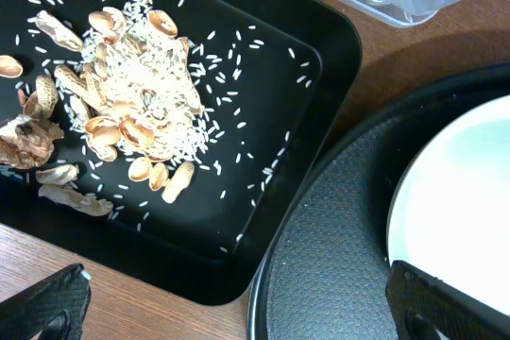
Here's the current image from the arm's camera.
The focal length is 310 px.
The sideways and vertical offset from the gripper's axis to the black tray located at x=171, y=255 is 4.9cm to the left and 7.8cm down.
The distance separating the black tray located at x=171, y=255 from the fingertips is 13.5cm.
